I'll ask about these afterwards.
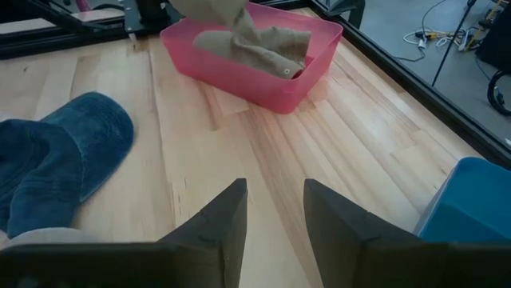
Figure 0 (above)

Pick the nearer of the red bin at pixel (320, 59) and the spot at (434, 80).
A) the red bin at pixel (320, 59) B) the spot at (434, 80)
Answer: A
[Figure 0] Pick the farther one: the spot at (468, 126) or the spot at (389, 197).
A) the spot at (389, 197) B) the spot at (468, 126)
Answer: B
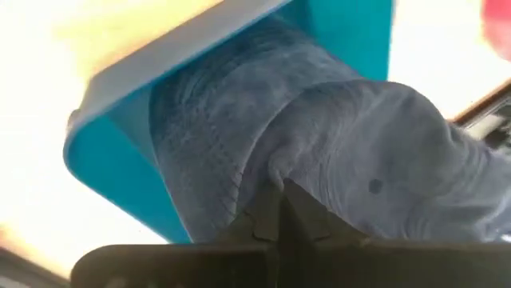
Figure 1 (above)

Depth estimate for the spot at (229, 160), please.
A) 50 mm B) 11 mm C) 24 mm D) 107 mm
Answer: D
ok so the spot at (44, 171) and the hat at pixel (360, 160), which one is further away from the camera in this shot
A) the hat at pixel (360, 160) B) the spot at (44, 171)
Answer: B
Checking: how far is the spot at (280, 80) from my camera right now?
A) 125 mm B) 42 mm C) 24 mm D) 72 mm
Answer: A
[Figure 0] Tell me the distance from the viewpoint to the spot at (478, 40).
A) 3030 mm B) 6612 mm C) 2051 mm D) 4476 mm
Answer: C
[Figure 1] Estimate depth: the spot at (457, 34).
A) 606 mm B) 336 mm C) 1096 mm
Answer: B
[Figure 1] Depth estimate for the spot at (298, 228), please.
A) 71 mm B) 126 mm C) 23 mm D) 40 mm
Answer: A
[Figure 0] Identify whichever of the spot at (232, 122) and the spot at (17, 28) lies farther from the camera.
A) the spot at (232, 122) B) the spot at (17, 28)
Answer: B
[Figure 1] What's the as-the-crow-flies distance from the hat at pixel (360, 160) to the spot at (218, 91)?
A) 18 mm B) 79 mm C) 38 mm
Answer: B
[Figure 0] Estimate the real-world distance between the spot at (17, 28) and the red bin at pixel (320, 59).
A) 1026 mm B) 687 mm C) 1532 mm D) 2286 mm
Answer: B
